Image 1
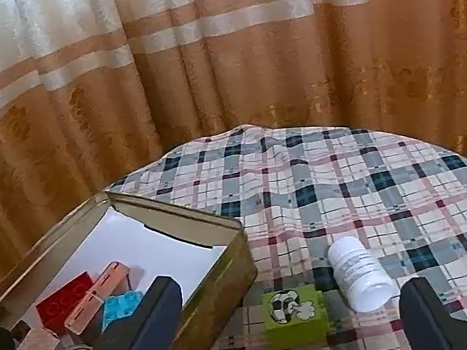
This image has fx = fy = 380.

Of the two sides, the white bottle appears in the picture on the right.
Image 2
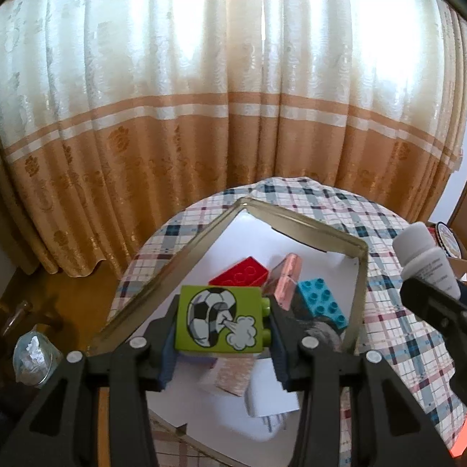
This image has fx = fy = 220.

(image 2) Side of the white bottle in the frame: right.
